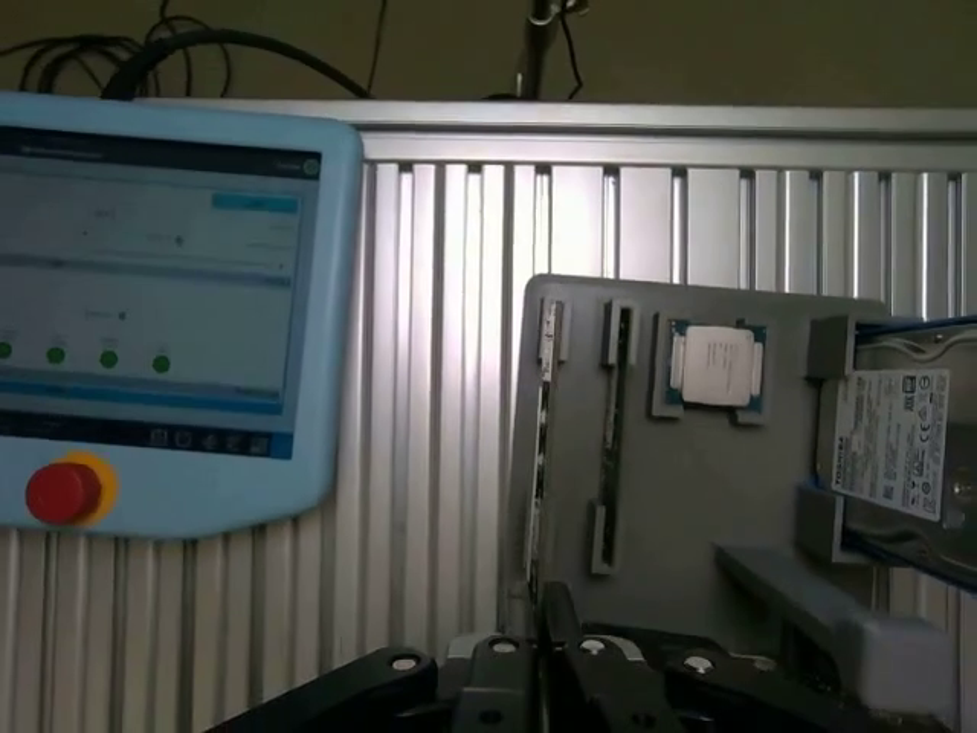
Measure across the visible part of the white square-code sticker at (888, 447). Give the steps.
Physical size ≈ 6.1 cm
Endpoints: (885, 506), (893, 370)
Size in pixels = √((893 − 885)² + (506 − 370)²) = 136 px
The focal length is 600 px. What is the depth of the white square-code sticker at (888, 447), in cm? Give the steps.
Depth = focal length × physical size / size in pixels = 600 × 6.1 / 136 = 26.9 cm
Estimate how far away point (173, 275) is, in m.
0.316
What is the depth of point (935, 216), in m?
0.347
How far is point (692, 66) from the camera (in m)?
1.209
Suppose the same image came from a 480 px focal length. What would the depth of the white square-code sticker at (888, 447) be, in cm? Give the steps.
Depth = focal length × physical size / size in pixels = 480 × 6.1 / 136 = 21.5 cm
